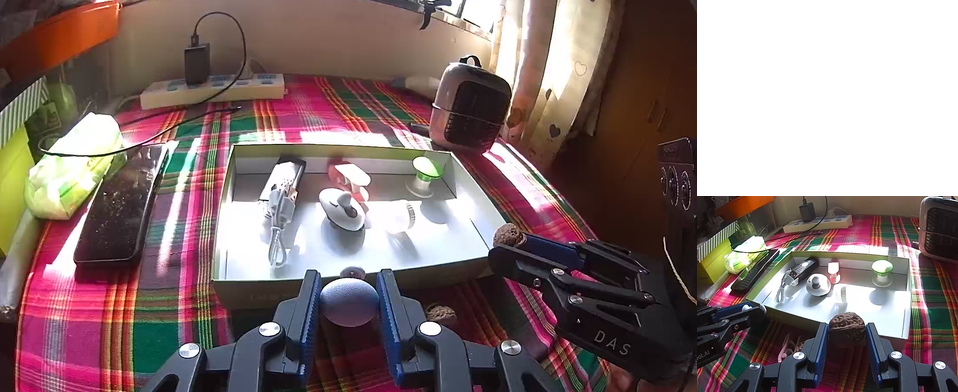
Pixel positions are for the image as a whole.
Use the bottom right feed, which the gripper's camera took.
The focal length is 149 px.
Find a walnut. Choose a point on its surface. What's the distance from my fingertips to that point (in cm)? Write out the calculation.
Where the fingertips would meet: pixel (846, 330), depth ≈ 12.9 cm
Walnut: pixel (846, 330), depth ≈ 11.0 cm
Ahead = object depth - fingertip depth = 11.0 - 12.9 = -1.9 cm
Right of the fingertips ≈ 0.0 cm
Down from the fingertips ≈ -0.5 cm
Total distance = √(ahead² + right² + down²) = √((-1.9)² + 0.0² + (-0.5)²) = 2.0 cm
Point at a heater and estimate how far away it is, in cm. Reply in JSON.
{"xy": [945, 236], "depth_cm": 22.3}
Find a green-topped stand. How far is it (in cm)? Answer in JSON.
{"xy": [881, 271], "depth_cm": 21.7}
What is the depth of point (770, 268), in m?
0.336
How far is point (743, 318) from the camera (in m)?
0.123
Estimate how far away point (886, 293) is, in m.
0.223
